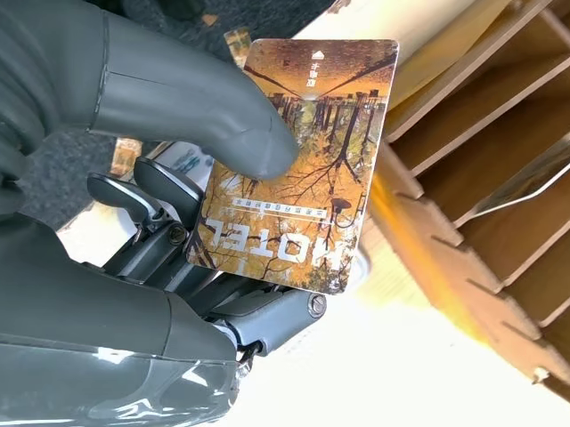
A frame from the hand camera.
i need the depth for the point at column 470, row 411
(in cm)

31.8 cm.

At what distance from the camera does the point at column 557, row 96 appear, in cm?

19.3 cm.

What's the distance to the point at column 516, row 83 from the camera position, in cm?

17.6 cm.

